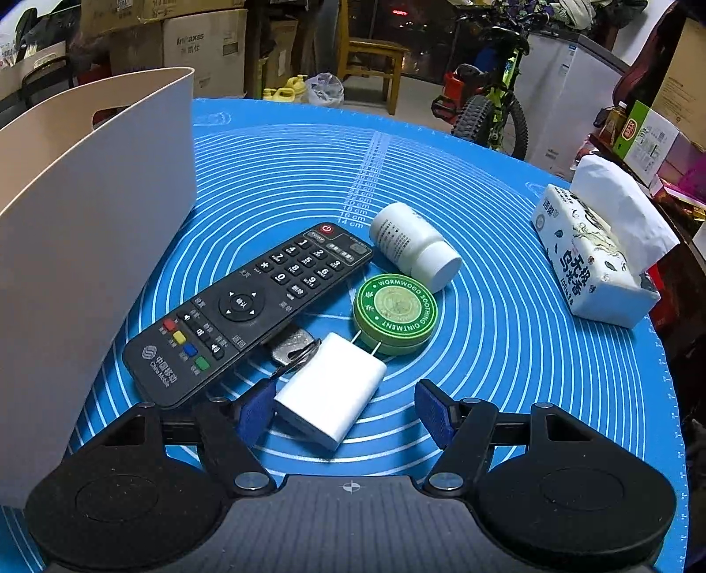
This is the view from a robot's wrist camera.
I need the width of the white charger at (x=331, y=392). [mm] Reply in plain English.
To grasp the white charger at (x=331, y=392), the gripper must open about 35 mm.
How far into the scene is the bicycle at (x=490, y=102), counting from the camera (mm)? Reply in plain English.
The range from the camera to the bicycle at (x=490, y=102) is 548 mm.
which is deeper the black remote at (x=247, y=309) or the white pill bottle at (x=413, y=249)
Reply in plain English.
In terms of distance to the camera, between the black remote at (x=247, y=309) and the white pill bottle at (x=413, y=249) the larger belongs to the white pill bottle.
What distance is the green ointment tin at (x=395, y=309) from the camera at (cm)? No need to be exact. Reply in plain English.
Along the camera's viewing axis, the green ointment tin at (x=395, y=309) is 19 cm out.
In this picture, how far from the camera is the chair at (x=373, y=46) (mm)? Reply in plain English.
The distance between the lens and the chair at (x=373, y=46) is 1396 mm.
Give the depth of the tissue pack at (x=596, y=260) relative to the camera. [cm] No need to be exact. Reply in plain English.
From the viewpoint of this photo, the tissue pack at (x=596, y=260) is 20 cm away.
